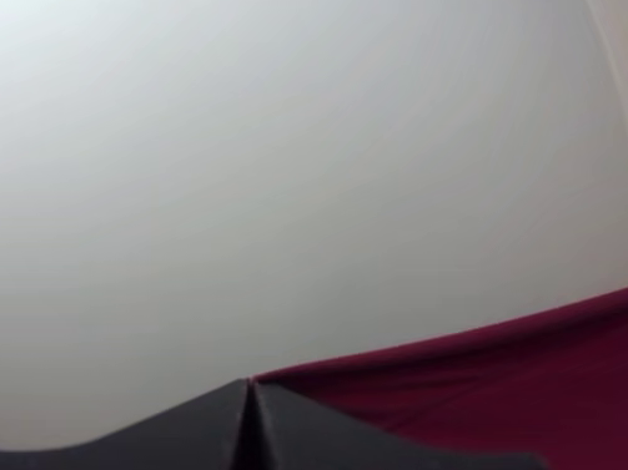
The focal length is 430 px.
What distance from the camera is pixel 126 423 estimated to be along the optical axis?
63.8cm

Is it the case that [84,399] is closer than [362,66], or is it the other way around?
[84,399]

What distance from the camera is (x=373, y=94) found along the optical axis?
2.564 ft

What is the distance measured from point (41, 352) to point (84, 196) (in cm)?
28.4

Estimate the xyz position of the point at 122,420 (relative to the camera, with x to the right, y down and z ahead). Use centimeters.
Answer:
(-32.2, 31.8, 63.6)

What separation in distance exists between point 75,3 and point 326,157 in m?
0.581

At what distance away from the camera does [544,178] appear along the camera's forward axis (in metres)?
0.868

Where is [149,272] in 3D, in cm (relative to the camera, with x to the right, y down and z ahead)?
(-26.9, 5.9, 66.8)

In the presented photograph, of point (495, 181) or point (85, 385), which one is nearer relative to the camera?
point (85, 385)

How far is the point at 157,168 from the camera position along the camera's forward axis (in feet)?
2.237

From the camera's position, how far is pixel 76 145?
65.2cm

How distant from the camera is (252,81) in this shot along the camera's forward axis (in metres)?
0.730

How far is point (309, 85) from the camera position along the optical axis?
29.65 inches

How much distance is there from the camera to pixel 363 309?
74.8 cm

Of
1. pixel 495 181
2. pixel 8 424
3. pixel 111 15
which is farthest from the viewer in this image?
pixel 495 181

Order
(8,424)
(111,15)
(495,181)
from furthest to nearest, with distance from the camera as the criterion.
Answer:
(495,181) → (111,15) → (8,424)

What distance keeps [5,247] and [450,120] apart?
2.848ft

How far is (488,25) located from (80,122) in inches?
35.05

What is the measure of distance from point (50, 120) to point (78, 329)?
37.8 centimetres

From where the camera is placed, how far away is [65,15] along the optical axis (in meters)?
0.656

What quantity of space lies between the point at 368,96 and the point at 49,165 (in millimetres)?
589

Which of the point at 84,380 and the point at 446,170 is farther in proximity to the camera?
the point at 446,170

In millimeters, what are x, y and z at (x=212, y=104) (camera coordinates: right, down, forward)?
(-169, -231, 711)
